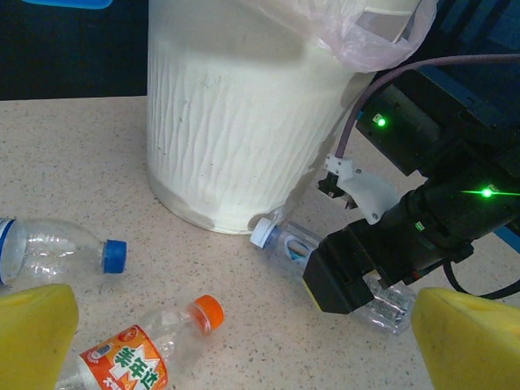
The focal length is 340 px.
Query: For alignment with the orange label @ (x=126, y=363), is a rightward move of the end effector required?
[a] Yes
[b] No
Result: [b]
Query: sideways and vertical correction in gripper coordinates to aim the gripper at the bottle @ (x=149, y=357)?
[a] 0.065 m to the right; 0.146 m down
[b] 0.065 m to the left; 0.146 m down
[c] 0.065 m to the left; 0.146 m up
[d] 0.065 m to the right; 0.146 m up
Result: [b]
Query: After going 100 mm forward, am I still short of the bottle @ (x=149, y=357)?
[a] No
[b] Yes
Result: [a]
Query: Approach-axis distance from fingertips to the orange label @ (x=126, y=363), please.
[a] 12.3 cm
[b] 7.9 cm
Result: [b]
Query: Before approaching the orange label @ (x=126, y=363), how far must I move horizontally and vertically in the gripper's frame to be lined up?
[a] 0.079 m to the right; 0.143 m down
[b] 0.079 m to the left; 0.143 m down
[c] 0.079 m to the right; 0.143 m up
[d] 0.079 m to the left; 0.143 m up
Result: [b]
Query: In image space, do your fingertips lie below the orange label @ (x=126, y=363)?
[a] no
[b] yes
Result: [a]
